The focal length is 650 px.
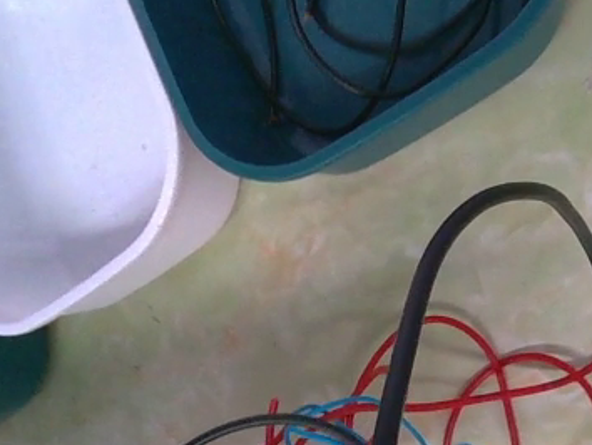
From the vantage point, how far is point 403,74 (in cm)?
29.2

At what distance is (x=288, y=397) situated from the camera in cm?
31.3

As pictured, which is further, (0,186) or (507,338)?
(0,186)

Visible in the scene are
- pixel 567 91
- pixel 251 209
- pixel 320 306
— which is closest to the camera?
pixel 567 91

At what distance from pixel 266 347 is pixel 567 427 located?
5.74 inches

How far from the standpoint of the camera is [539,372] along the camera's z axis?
254 mm

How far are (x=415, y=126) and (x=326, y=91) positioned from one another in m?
0.071

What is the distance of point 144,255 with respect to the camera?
0.946 feet

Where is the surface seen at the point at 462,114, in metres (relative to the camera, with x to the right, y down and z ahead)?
(0.072, -0.046, 0.279)

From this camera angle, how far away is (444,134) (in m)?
0.283

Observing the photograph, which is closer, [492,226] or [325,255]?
[492,226]

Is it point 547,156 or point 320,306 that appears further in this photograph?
point 320,306

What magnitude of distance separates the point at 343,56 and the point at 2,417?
0.922 ft

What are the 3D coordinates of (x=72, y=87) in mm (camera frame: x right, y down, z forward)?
(-126, -76, 394)

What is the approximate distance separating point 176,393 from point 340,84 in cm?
18.1

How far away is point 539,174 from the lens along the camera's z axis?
0.261m

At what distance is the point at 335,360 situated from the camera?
0.302 meters

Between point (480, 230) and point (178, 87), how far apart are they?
0.137 meters

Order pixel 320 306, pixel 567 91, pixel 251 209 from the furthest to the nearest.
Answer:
pixel 251 209, pixel 320 306, pixel 567 91

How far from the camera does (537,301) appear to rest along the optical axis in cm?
25.7

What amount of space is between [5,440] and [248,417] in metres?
0.187

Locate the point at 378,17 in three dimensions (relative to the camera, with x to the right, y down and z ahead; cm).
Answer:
(3.8, -9.2, 30.0)

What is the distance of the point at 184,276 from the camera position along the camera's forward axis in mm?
350
